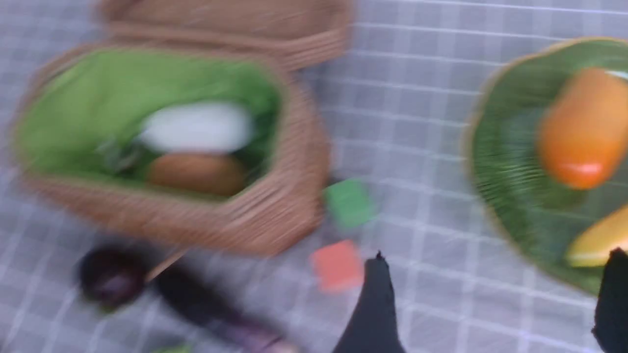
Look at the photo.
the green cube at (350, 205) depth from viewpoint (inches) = 16.7
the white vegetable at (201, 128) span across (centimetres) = 4.8
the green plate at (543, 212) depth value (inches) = 16.0
